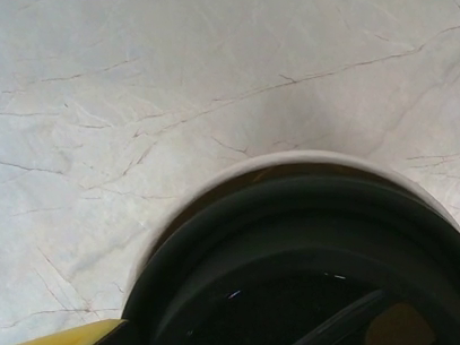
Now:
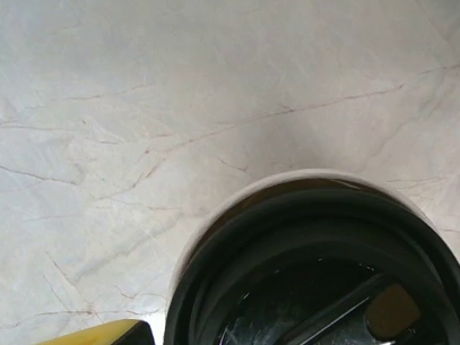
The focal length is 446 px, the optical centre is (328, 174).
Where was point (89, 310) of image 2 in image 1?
[87, 308]
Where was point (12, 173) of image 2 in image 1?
out of view
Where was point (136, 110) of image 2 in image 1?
[121, 89]
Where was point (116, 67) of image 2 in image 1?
[96, 41]
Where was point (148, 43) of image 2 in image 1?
[129, 12]
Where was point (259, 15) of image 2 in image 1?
out of view
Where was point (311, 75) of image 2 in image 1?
[315, 39]
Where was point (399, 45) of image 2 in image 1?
out of view
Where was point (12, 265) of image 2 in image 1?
[4, 262]
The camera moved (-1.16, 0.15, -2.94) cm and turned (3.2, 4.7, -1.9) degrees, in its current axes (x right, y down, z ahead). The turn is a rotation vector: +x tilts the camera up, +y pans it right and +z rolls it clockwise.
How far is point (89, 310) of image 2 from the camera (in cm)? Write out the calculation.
In image 1: (87, 308)
Lens distortion: small
With the camera's turn undone = (87, 308) rotated by (-3.2, -4.7, 1.9) degrees = (27, 334)
Parallax in x = 27 - 89 = -62 px
Pixels from centre = 27 - 328 = -301 px
Depth = (focal length × move right - pixels from centre × move ahead) / parallax = (446 × (-1.16) - (-301) × (-2.94)) / (-62) = (-517.36 - 884.94) / (-62) = -1402.3 / (-62) = 22.6 cm
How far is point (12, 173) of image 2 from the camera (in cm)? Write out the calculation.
In image 1: out of view, so can't triangulate
Depth ≈ 21.6 cm
